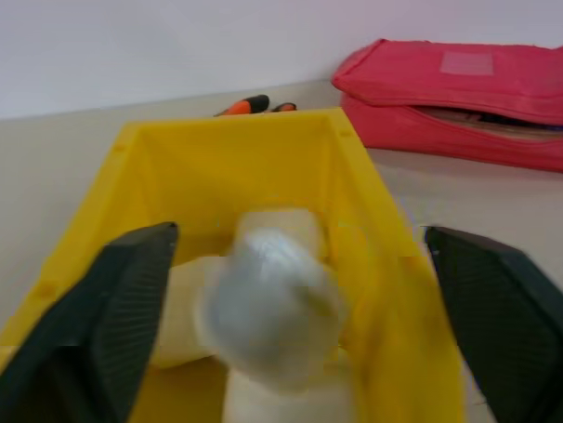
Say which is more distant from the camera: point (322, 161) or the bin at (354, 175). Reply in plain English. Answer: Point (322, 161) is the more distant one.
Which is closer to the camera if you compare point (428, 139) and point (400, 246)? Reply in plain English. Answer: Point (400, 246) is nearer.
Depth to point (124, 294), please. Measure in centimetres. Reply in plain English. Answer: About 6.4cm.
How far does the camera sit from point (82, 286)? Measure in centimetres. Reply in plain English. Answer: About 6.1cm from the camera.
